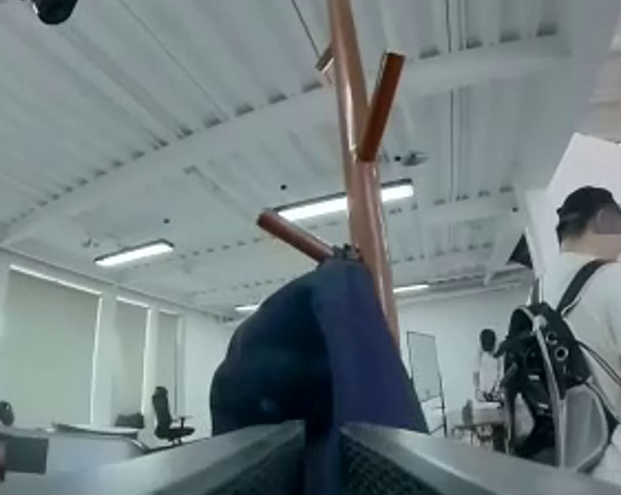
Q: Can you tell if the surface at (x=253, y=107) is closer to the camera than the surface at (x=38, y=306)?
A: Yes
Q: From the camera's point of view, is the surface at (x=186, y=226) or the surface at (x=418, y=45) farther away?
A: surface at (x=186, y=226)
Q: I'm checking: the surface at (x=292, y=211) further than 2 m from the camera?
A: Yes
Q: Out of the surface at (x=277, y=5) and the surface at (x=27, y=162), which is closer in?
A: surface at (x=277, y=5)
Q: Distance, the surface at (x=186, y=226) to the surface at (x=38, y=306), in meters? A rough figure will do. Leave out the unit.
A: 2.6
